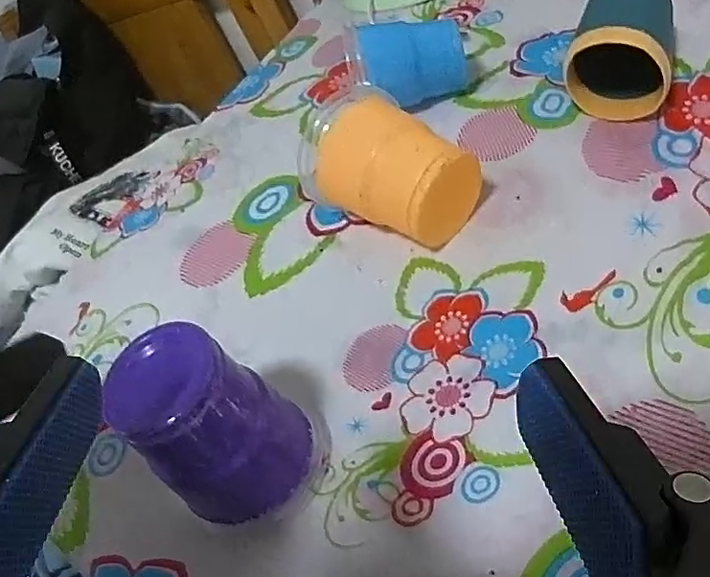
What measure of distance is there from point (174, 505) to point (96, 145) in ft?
2.832

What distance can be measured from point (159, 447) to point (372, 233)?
18.7 cm

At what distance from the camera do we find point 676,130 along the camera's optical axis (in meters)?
0.301

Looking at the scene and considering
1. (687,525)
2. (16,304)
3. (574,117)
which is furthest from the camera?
(16,304)

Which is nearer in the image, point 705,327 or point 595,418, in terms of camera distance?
point 595,418

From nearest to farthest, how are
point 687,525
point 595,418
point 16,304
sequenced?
point 687,525, point 595,418, point 16,304

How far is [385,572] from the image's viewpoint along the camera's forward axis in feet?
0.699

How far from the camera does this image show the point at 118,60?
98.9cm

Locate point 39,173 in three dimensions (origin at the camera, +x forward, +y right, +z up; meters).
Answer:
(0.947, -0.570, 0.195)

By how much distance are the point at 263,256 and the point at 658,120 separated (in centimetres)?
26.1

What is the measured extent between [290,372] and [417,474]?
0.092 metres

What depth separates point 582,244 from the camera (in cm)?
28.0

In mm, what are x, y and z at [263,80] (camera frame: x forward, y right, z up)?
(550, -89, 204)

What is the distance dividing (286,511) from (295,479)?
0.052 ft

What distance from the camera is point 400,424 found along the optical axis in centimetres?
25.6

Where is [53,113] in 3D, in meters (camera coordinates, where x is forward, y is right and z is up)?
(0.898, -0.525, 0.294)

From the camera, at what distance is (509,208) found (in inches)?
12.45

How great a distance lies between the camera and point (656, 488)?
0.079m

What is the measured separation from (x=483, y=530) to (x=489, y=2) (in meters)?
0.456

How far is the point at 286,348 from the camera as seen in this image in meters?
0.310

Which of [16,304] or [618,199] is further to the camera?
[16,304]

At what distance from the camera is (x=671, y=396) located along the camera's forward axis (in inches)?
8.39

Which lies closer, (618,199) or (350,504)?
(350,504)
